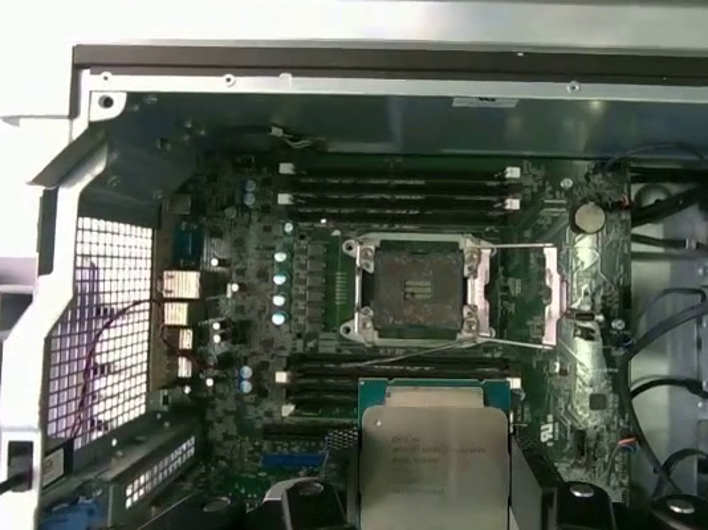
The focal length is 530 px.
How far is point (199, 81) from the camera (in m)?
0.210
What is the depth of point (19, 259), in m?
0.374
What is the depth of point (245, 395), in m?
0.350
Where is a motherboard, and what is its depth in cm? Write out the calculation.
Pixel: (333, 270)
Edges: (163, 327), (626, 322)
Apparent span = √((626 − 163)² + (327 − 322)²) = 463 px
Physical span ≈ 30.0 cm
Distance = focal length × physical span / apparent span = 530 × 30.0 / 463 = 34.3 cm
